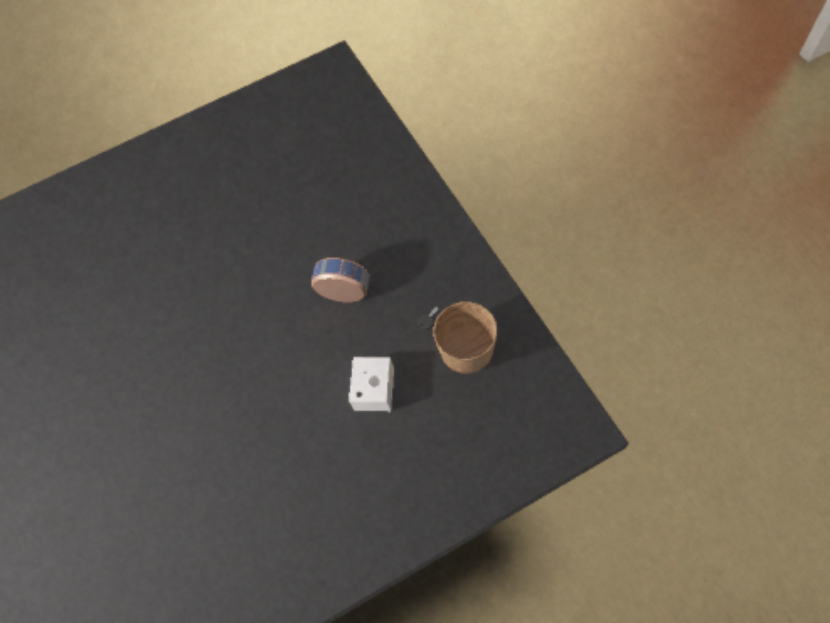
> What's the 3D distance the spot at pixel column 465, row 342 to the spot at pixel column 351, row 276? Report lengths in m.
0.196
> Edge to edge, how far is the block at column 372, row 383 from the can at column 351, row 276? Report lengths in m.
0.105
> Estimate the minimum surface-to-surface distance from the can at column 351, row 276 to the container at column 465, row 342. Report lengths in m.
0.126
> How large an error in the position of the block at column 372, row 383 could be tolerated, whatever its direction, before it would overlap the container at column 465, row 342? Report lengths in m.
0.070
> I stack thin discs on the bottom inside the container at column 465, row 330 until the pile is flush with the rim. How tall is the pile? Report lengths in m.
0.063
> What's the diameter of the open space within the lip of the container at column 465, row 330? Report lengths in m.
0.086
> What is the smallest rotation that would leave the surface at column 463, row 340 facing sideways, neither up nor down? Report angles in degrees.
90
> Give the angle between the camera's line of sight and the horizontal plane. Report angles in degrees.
63
